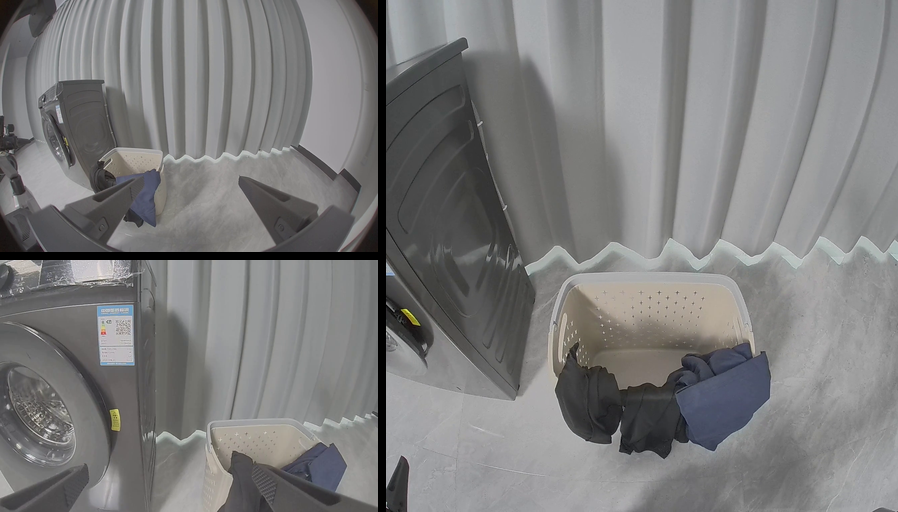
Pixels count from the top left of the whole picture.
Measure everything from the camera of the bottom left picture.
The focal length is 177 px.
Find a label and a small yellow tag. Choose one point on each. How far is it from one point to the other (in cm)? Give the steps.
Label: pixel (115, 336), depth ≈ 30.5 cm
Small yellow tag: pixel (115, 420), depth ≈ 36.3 cm
Gap in the image plane ≈ 16.6 cm
Depth gap = 36.3 − 30.5 = 5.8 cm
Total distance = √(gap in the image plane² + depth gap²) = √(16.6² + 5.8²) = 17.6 cm
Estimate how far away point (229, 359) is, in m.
0.858
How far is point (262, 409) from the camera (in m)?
1.022
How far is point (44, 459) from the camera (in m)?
0.414
